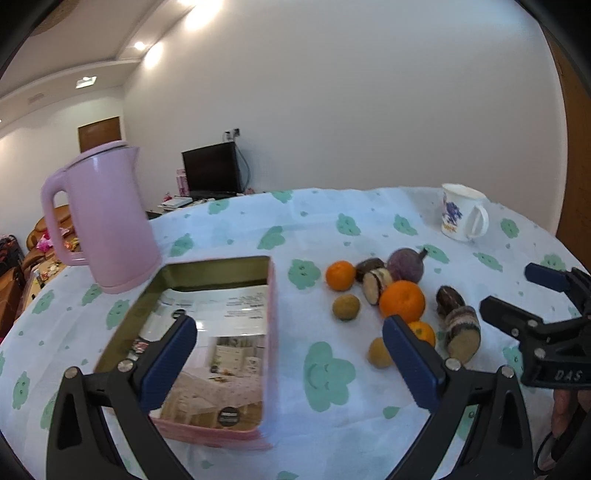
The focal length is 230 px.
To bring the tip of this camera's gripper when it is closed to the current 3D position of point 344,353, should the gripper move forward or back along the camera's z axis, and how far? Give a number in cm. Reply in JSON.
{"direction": "forward", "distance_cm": 5.5}

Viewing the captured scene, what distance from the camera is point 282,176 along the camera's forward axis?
164.4cm

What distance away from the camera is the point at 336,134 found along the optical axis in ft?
4.23

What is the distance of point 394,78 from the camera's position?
3.008 ft

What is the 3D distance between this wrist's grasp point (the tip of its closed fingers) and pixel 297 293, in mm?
140

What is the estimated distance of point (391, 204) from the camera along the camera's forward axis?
17.17 inches

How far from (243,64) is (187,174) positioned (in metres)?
1.21

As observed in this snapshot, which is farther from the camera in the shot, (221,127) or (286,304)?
(221,127)

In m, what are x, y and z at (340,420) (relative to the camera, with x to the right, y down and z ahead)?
(0.037, 0.123, 0.128)

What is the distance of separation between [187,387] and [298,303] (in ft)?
0.49

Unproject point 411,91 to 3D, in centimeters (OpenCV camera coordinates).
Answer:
(69.8, -92.3, 90.8)

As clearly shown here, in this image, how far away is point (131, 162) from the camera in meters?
0.28

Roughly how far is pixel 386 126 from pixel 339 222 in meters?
1.07

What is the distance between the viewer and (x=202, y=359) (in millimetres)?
186

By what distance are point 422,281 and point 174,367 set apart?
0.29 meters

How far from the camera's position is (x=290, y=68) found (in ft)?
3.92

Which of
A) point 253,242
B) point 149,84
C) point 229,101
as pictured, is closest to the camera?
point 253,242

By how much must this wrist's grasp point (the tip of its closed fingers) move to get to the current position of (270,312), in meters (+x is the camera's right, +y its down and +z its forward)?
(-0.016, 0.014, 0.048)

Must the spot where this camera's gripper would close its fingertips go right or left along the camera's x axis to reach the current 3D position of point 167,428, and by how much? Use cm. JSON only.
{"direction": "left", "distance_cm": 7.7}

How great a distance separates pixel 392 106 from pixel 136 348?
4.860 feet

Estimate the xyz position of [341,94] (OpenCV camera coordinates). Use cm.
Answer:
(32.7, -99.2, 113.5)

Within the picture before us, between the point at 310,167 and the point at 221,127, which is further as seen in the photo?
the point at 221,127

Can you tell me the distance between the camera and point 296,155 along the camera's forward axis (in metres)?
1.51

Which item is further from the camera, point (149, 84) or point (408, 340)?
point (149, 84)

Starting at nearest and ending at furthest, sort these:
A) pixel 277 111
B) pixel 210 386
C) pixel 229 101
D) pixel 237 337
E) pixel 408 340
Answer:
pixel 408 340, pixel 210 386, pixel 237 337, pixel 277 111, pixel 229 101

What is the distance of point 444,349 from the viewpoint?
0.17 metres

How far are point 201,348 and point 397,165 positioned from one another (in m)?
1.37
